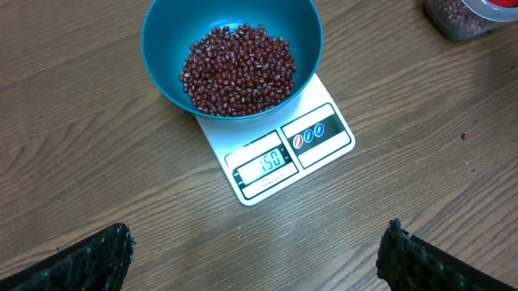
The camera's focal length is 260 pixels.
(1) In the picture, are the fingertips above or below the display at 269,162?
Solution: Below.
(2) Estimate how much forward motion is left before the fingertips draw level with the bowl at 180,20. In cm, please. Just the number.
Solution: 24.1
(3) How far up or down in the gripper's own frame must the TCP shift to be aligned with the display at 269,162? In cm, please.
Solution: 7.5 down
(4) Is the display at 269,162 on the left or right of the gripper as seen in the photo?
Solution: right
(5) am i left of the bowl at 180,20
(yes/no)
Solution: No.
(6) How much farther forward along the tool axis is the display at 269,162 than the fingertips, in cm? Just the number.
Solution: 18.9
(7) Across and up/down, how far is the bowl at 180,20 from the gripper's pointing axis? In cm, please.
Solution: 8.5 left, 7.0 up
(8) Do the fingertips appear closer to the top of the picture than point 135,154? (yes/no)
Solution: No.
